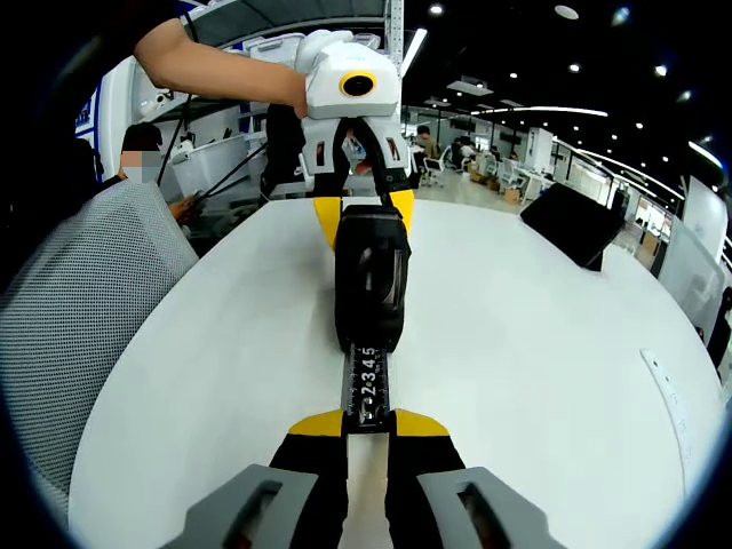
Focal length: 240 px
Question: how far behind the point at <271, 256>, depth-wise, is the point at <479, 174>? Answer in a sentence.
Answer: Subtracting the depth of the point at <271, 256> from that of the point at <479, 174> gives 164.3 in.

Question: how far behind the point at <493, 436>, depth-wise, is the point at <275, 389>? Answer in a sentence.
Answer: Subtracting the depth of the point at <493, 436> from that of the point at <275, 389> gives 1.1 in.

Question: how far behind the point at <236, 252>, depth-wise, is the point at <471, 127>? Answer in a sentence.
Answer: Subtracting the depth of the point at <236, 252> from that of the point at <471, 127> gives 166.6 in.

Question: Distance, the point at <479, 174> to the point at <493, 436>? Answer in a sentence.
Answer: The distance of the point at <479, 174> from the point at <493, 436> is about 220.8 in.

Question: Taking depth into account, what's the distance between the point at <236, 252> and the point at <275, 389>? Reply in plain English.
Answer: Straight-line distance, the point at <236, 252> to the point at <275, 389>: 9.6 in.

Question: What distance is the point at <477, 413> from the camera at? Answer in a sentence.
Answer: From the lens, the point at <477, 413> is about 5.1 in away.

